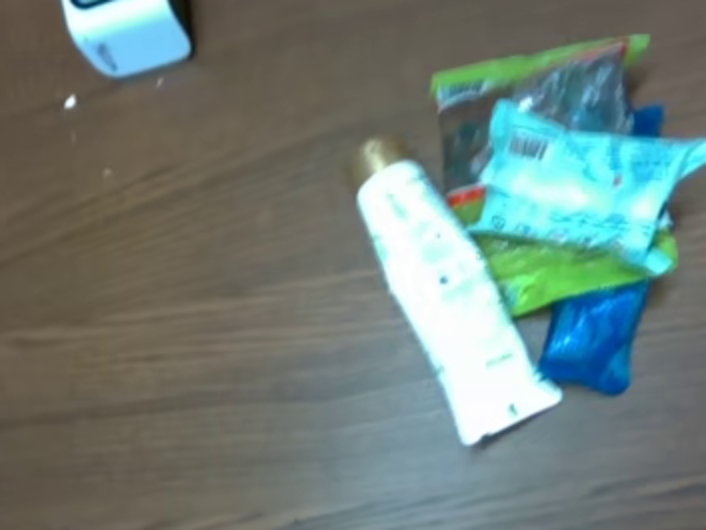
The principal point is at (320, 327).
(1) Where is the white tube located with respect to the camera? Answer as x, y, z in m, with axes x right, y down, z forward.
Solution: (0.079, -0.025, 0.420)
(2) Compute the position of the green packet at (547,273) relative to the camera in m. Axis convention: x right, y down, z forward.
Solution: (0.145, -0.035, 0.415)
